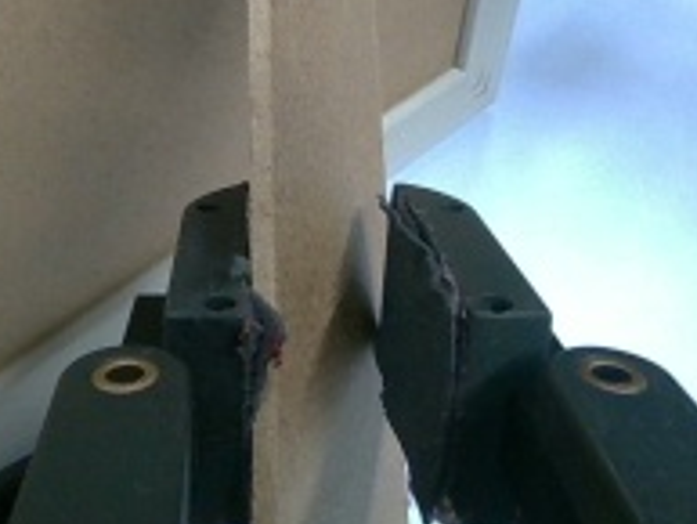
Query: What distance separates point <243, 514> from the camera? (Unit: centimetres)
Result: Roughly 7.9 centimetres.
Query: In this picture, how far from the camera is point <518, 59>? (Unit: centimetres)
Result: Roughly 28.6 centimetres.
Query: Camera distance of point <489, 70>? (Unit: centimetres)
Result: Roughly 26.2 centimetres.
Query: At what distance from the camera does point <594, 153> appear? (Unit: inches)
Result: Roughly 10.6 inches.
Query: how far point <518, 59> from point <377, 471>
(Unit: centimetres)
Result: Roughly 21.1 centimetres.
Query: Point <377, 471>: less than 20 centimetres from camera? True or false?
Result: True.
